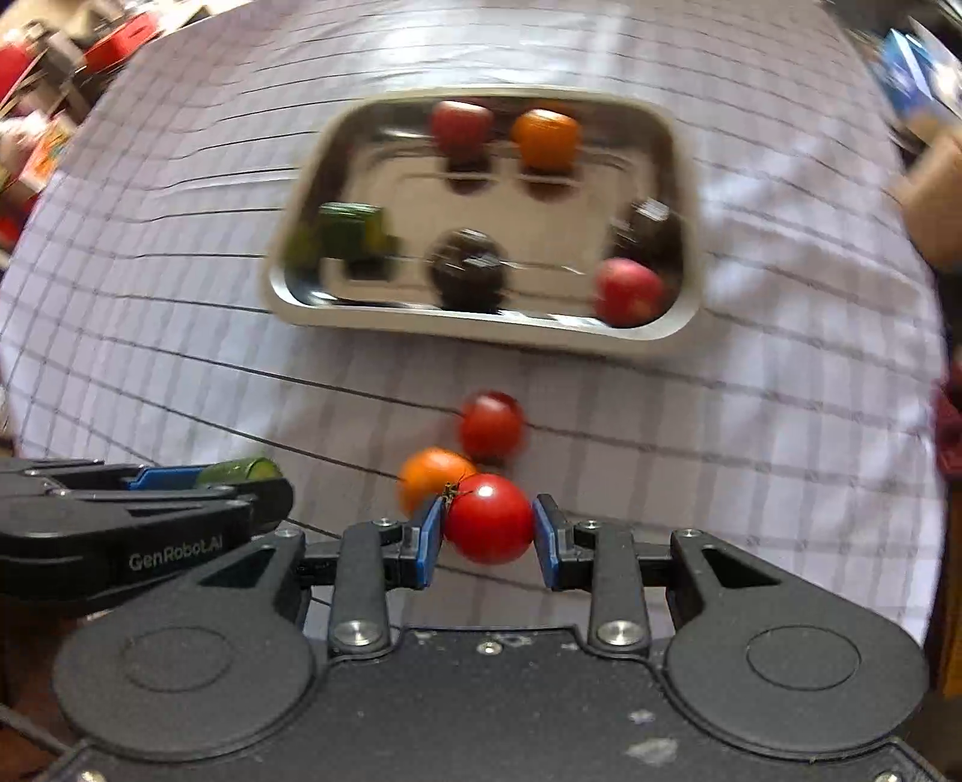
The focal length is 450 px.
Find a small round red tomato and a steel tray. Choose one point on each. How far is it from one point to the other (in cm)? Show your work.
Small round red tomato: at (489, 525), depth ~ 12.7 cm
Steel tray: at (376, 153), depth ~ 29.1 cm
Difference across the image ~ 23.6 cm
Depth difference = 29.1 - 12.7 = 16.4 cm
Straight-line distance = sqrt(difference across the image**2 + depth difference**2) = sqrt(23.6**2 + 16.4**2) = 28.7 cm
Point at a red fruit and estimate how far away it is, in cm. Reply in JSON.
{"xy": [629, 292], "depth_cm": 21.4}
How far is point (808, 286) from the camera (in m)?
0.234
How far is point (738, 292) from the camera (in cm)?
23.8
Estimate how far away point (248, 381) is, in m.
0.262
